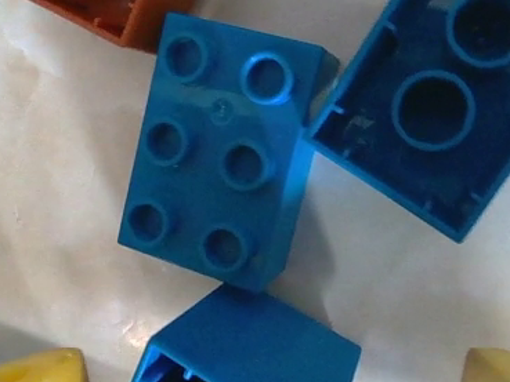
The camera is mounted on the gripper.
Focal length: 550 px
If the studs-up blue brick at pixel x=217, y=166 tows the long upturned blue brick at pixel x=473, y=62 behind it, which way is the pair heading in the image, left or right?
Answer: left
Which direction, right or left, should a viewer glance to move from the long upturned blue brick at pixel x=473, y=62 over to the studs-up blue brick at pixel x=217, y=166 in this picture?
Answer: left
